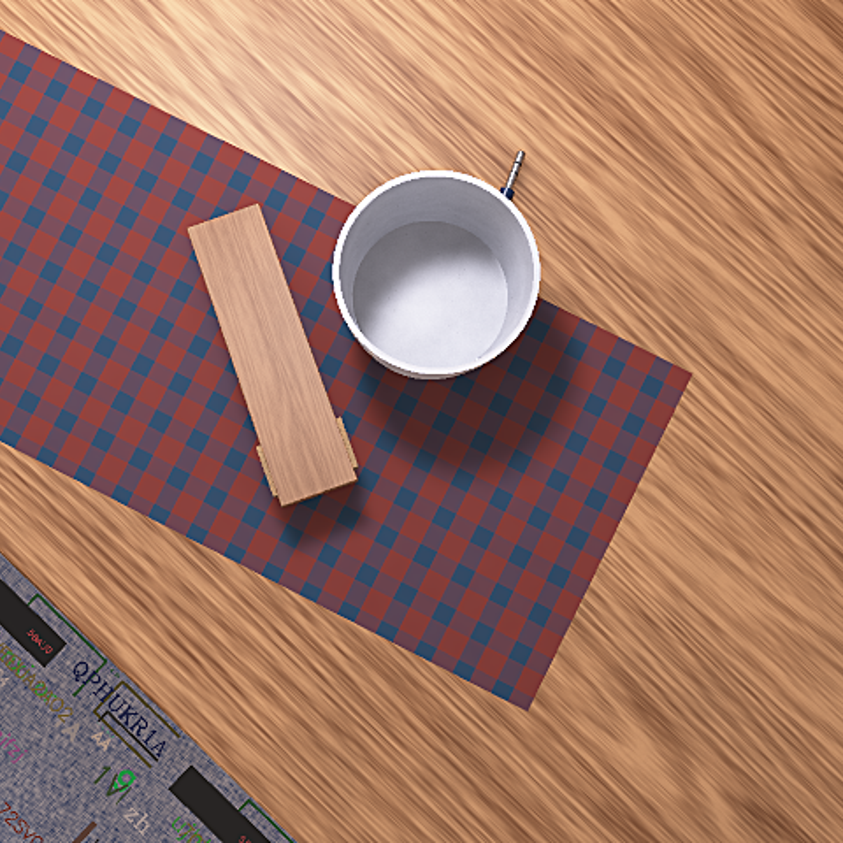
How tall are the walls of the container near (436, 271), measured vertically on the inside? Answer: 3.5 inches.
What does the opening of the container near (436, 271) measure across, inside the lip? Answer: 5.0 inches.
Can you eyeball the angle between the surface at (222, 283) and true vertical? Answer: 81°.
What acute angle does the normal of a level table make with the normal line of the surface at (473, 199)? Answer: 86°.
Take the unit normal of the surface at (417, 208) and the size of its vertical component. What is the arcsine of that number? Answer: 6°.
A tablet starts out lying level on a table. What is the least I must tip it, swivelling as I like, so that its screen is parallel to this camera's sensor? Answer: 6°.
